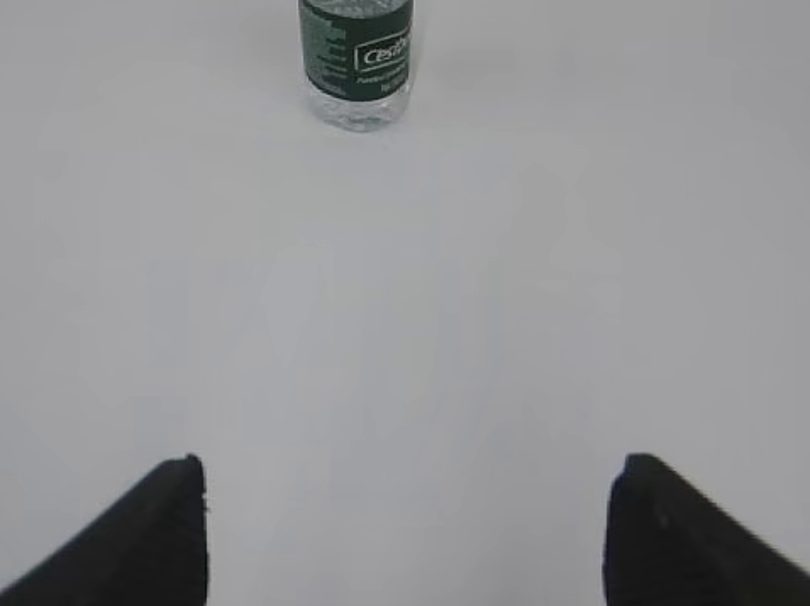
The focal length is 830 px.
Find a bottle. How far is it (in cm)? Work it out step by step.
Pixel: (356, 34)
Endpoints: (300, 33), (412, 33)
Apparent size = 412 − 300 = 112 px
True size ≈ 5.8 cm
Depth = focal length × true size ÷ apparent size = 830 × 5.8 ÷ 112 = 43.0 cm
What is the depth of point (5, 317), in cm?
39.8
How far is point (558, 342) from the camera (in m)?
0.403
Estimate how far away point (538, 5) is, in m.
0.537
